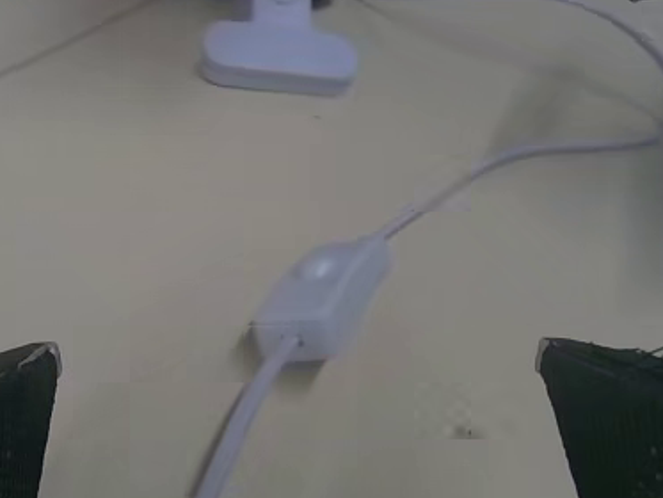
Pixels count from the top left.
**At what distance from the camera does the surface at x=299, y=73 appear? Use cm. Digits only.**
32.2

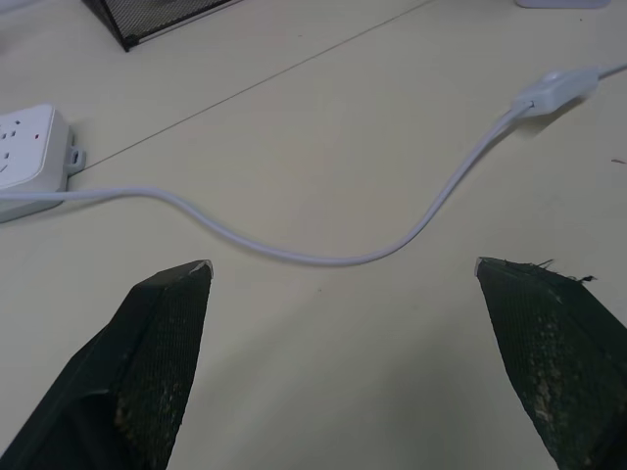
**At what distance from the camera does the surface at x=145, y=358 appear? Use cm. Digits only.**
6.4

